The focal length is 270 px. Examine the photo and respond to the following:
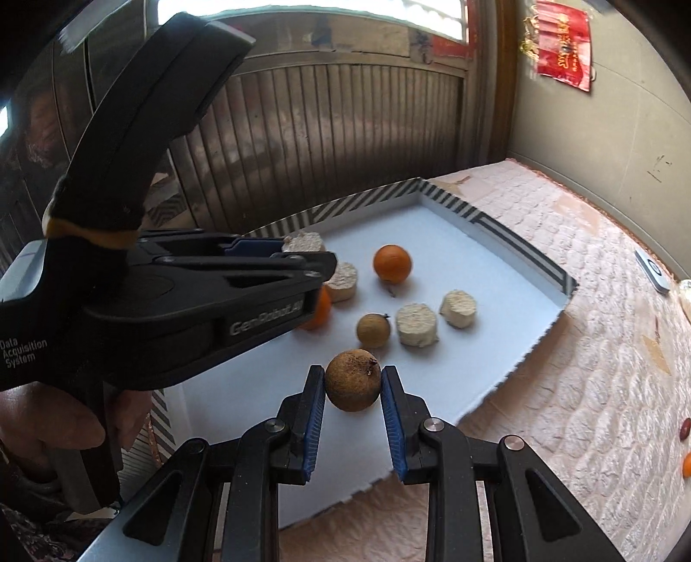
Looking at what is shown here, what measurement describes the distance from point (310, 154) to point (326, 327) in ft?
0.993

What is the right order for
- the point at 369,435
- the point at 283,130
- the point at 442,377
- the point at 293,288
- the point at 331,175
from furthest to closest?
1. the point at 331,175
2. the point at 283,130
3. the point at 442,377
4. the point at 369,435
5. the point at 293,288

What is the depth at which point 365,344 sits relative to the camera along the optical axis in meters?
0.180

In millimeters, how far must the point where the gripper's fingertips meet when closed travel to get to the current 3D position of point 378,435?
47

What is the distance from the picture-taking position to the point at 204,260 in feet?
0.271

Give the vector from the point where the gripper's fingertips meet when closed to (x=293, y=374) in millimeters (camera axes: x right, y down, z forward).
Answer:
(-38, 10, 48)

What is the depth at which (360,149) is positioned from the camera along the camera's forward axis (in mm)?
411

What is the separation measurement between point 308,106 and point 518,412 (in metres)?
0.435

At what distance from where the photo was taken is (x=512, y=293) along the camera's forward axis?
21.1 cm

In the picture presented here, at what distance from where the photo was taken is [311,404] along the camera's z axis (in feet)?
0.287

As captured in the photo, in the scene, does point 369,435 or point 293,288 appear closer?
point 293,288

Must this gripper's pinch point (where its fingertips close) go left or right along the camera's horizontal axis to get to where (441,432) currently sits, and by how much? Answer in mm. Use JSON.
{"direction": "right", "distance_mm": 27}

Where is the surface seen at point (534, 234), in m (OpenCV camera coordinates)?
(0.248, -0.097, 0.279)

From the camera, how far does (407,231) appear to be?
0.903ft

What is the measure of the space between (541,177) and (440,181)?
1.022ft

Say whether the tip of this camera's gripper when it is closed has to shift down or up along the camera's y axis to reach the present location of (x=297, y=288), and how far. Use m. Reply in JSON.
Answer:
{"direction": "up", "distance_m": 0.043}

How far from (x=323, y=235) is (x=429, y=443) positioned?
24.3 centimetres

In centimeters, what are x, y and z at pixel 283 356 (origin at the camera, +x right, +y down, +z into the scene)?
(-4.6, 3.6, 18.6)

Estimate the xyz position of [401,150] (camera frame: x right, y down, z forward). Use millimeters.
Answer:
(110, -317, 465)

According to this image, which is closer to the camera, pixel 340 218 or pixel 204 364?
pixel 204 364

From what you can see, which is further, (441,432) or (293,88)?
(293,88)

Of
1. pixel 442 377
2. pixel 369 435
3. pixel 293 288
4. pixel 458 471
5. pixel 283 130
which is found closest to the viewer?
pixel 458 471

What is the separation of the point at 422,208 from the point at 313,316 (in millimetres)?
260

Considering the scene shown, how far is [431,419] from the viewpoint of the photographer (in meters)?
0.077

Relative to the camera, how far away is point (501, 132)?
550 mm

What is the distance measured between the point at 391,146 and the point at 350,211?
0.910 feet

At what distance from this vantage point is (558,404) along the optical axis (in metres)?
0.141
